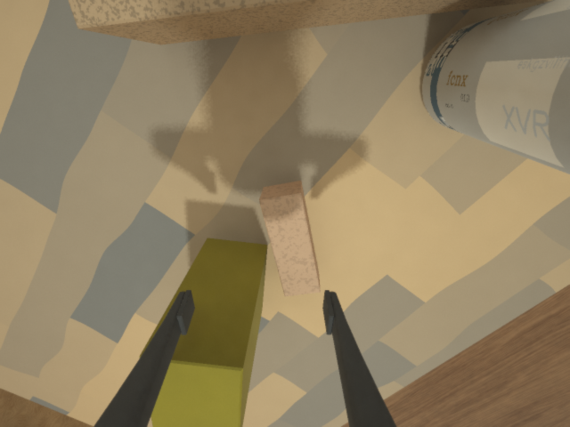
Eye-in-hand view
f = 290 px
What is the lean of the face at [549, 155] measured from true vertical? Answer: 0 degrees
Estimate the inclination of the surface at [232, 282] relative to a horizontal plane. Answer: 90 degrees
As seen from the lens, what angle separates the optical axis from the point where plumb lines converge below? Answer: 26 degrees
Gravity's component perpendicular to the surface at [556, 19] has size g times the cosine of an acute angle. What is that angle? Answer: 90 degrees
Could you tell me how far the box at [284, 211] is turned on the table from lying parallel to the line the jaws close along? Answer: 78 degrees
